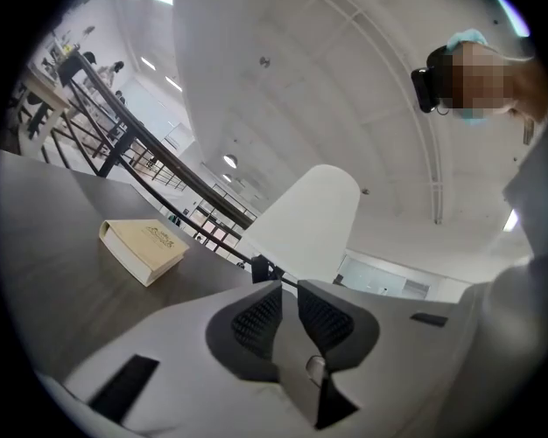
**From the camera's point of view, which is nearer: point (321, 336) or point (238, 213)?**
point (321, 336)

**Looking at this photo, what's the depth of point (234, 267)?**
0.707 m

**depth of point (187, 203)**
4.964 m

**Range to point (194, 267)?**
0.405 m

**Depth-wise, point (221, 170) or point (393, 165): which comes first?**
point (393, 165)

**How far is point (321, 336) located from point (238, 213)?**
0.768 m

